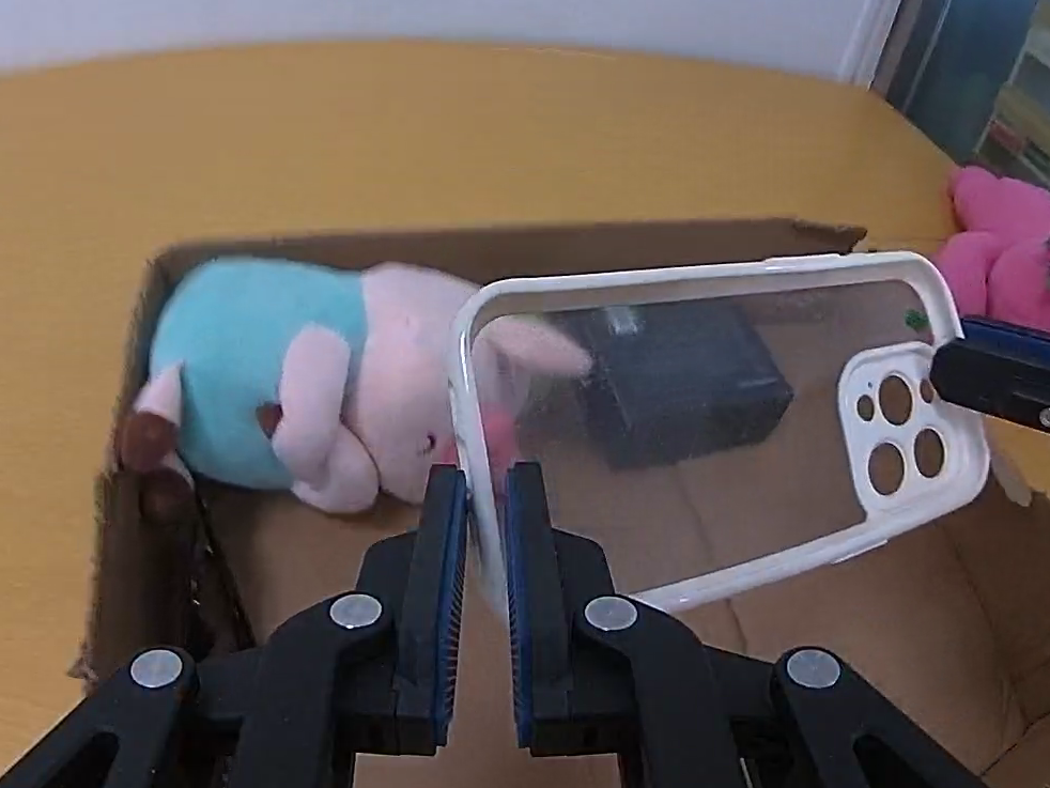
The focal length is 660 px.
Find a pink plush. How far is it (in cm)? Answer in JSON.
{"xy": [1012, 265], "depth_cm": 42.4}
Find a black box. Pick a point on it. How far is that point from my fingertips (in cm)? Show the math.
Where the fingertips would meet: at (489, 480), depth ~ 13.1 cm
Black box: at (684, 381), depth ~ 14.6 cm
Forward = object depth - fingertip depth = 14.6 - 13.1 = 1.5 cm
Right of the fingertips ~ 4.5 cm
Down from the fingertips ~ -1.8 cm
Distance = sqrt(forward**2 + right**2 + down**2) = sqrt(1.5**2 + 4.5**2 + (-1.8)**2) = 5.1 cm
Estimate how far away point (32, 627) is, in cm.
21.9
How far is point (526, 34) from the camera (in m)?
0.755
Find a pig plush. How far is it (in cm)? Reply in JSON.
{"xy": [292, 376], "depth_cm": 23.3}
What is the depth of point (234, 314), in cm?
23.6
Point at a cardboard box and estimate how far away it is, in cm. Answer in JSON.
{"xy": [982, 617], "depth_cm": 26.7}
